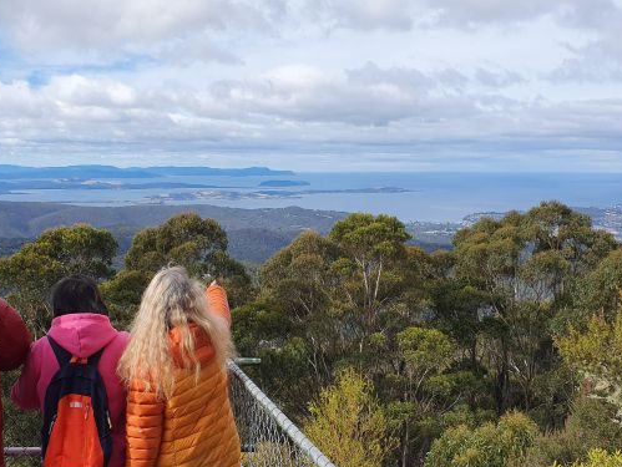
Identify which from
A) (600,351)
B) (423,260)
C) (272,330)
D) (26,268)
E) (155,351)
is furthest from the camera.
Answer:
(423,260)

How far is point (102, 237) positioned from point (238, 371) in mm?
18217

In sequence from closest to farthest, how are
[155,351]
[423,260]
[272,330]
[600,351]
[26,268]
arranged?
[155,351] → [600,351] → [26,268] → [272,330] → [423,260]

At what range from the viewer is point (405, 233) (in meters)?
24.3

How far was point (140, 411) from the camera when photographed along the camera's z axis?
2256 mm

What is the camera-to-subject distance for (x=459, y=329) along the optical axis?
2655cm

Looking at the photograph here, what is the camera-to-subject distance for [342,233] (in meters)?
24.1

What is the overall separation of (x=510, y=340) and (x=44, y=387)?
88.1 ft

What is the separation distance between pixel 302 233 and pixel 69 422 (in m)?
23.4

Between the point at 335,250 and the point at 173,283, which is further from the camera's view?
the point at 335,250

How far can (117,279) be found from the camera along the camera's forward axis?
1922 centimetres

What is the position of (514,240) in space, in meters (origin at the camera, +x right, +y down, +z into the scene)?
(8.27, 0.35, 27.65)

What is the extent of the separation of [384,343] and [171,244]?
825 cm

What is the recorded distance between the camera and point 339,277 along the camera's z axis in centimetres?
2386

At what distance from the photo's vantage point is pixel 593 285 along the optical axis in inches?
907

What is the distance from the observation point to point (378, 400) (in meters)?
21.9

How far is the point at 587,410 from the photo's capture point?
600 inches

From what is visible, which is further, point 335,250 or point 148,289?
point 335,250

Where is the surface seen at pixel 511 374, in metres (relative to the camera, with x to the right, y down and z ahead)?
(8.42, 6.00, 28.25)

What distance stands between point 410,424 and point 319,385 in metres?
3.45

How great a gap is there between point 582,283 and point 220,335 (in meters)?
23.9

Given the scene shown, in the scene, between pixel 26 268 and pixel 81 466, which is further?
pixel 26 268

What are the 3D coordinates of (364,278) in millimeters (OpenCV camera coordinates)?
(1896, 1648, 23780)
